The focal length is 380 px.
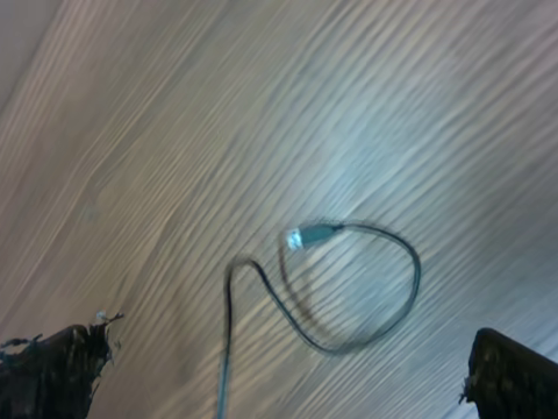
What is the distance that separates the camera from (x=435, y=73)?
0.279m

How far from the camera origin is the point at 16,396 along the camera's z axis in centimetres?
6.8

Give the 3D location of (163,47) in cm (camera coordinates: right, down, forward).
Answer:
(-11.1, -15.6, 36.4)

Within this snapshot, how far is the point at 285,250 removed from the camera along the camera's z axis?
1.086ft

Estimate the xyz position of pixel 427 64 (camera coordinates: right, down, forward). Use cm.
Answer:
(11.2, -11.0, 28.0)

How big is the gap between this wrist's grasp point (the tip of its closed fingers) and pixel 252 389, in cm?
29.0

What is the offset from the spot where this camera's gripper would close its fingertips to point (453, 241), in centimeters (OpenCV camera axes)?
(13.0, -1.0, 18.6)

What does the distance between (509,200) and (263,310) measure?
0.219 m

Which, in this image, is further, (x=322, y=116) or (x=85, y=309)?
(x=85, y=309)

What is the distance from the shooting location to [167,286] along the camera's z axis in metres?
0.378

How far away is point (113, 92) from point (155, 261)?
0.178 meters

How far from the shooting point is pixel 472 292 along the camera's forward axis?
279 mm

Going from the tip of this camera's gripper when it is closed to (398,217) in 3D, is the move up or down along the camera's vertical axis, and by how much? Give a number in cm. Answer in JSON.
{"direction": "up", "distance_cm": 2.8}

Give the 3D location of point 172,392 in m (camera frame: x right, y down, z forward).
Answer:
(-0.108, 0.186, 0.385)

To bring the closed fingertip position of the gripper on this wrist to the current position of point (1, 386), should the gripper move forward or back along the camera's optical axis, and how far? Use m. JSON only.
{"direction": "back", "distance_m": 0.030}

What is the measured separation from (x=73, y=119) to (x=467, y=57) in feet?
1.267

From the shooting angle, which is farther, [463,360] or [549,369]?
[463,360]

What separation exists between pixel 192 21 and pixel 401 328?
328 millimetres

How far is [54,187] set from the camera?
1.398 feet

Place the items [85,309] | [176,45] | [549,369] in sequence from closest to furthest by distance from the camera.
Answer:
[549,369]
[176,45]
[85,309]

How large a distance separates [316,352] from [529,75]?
10.60 inches

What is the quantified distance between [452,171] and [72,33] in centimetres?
40.5

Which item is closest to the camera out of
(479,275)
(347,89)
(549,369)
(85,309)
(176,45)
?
(549,369)

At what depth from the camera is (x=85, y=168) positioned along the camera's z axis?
40.8 centimetres

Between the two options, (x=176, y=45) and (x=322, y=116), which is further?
(x=176, y=45)

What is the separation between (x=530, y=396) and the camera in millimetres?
72

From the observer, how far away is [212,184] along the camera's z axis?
0.353m
